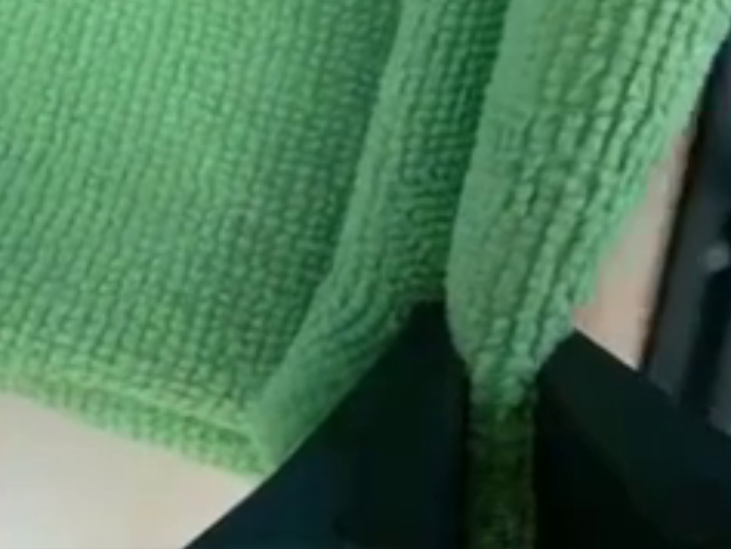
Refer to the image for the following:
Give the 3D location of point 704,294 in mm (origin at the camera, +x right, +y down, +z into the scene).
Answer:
(55, 3, 162)

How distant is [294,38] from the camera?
11.0 centimetres

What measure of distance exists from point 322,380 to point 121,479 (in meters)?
0.059

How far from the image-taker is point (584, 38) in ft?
0.283

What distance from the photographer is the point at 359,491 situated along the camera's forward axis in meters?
0.068

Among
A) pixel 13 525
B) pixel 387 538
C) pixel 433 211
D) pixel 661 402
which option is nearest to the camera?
pixel 387 538

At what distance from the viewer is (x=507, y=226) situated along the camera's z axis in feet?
0.295

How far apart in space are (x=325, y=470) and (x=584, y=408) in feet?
0.075

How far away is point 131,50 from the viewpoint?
110 millimetres

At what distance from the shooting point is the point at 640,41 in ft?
0.279

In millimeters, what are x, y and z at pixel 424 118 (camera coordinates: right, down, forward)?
(6, -16, 102)

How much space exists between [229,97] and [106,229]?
0.067 feet

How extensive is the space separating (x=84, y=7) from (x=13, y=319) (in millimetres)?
36

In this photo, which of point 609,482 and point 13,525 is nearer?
point 609,482

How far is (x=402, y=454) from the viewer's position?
0.073 m

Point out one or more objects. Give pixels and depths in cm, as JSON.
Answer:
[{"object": "lime towel", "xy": [510, 313], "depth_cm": 9.0}]

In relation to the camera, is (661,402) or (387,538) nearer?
(387,538)

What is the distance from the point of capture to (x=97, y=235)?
11.3 centimetres
